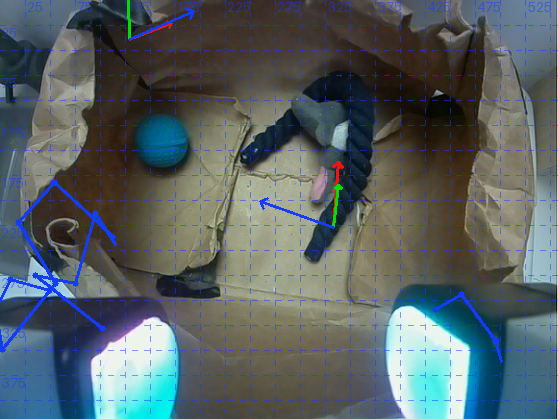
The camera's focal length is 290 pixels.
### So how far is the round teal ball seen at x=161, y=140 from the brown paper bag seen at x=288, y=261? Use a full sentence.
The vector from the round teal ball seen at x=161, y=140 to the brown paper bag seen at x=288, y=261 has a length of 131 mm.

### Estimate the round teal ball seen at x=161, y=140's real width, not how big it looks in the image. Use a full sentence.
The round teal ball seen at x=161, y=140 has a width of 39 mm.

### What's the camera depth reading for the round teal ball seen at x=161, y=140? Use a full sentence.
The camera is separated from the round teal ball seen at x=161, y=140 by 207 mm.

